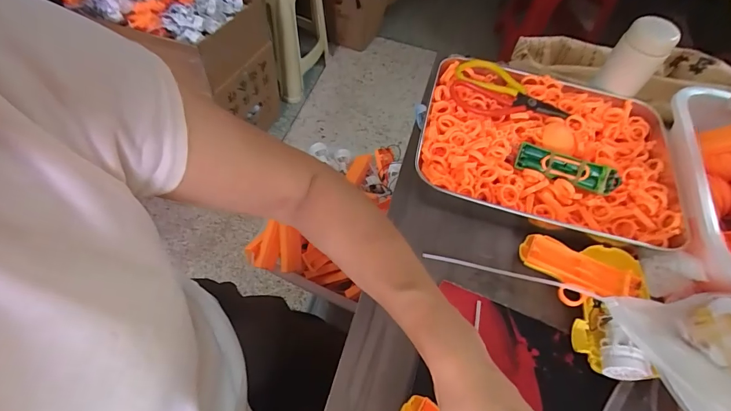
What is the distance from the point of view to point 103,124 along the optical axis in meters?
0.19

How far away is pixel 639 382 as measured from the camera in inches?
14.15

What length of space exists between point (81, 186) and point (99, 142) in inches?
0.91

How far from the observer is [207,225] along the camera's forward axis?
1.25 meters

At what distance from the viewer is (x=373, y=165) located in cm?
73.7

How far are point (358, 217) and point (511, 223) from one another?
224 millimetres

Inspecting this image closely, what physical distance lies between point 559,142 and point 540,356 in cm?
26.3

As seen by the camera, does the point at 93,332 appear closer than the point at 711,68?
Yes

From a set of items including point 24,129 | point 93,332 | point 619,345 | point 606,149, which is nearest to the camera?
point 24,129

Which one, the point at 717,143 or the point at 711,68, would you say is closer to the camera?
the point at 717,143

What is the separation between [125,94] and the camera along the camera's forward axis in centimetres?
19.7

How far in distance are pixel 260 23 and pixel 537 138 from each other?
943 mm

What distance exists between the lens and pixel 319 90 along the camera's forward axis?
1649 millimetres

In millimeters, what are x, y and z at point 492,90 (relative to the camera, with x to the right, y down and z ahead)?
(172, -156, 524)

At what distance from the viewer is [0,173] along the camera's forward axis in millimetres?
164

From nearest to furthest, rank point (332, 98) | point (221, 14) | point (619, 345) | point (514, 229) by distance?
point (619, 345) < point (514, 229) < point (221, 14) < point (332, 98)

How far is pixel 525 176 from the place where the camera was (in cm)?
46.4

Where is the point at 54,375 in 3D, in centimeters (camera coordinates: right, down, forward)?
(-15.0, 8.2, 18.7)

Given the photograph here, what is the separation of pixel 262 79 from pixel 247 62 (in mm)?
186

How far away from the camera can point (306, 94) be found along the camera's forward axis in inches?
66.61

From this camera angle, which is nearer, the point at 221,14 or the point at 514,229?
the point at 514,229

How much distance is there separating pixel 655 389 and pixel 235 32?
122.4 cm

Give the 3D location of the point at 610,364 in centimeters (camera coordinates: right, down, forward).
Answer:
(21.9, 14.3, 34.5)
